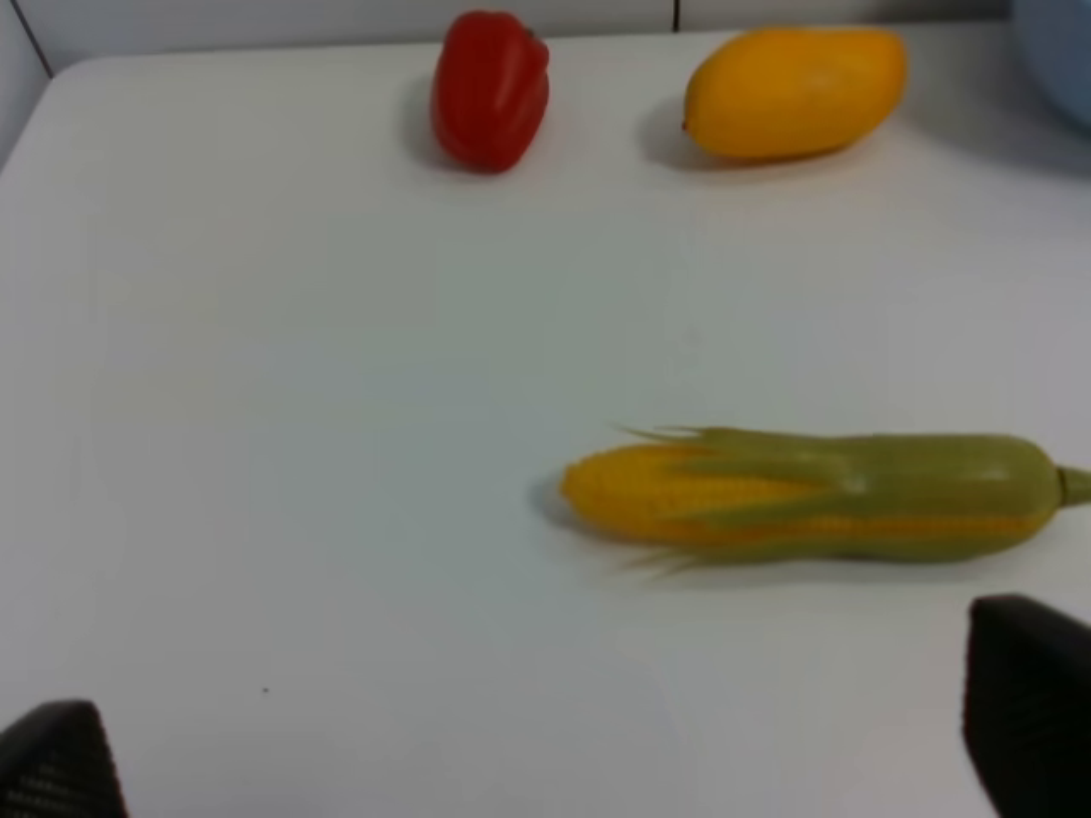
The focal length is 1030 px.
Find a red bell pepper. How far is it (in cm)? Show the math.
Pixel: (490, 87)
Edge pixels: (432, 92), (548, 92)
Size in the image = 548 - 432 = 116 px
Real size ≈ 5.4 cm
Distance = focal length × real size / size in the image = 1030 × 5.4 / 116 = 47.9 cm
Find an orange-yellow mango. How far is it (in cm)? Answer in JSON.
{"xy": [795, 91], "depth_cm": 44.2}
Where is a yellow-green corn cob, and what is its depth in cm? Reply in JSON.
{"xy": [819, 493], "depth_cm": 32.3}
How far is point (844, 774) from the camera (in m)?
0.299
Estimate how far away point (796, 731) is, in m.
0.307
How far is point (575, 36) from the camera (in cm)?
56.3
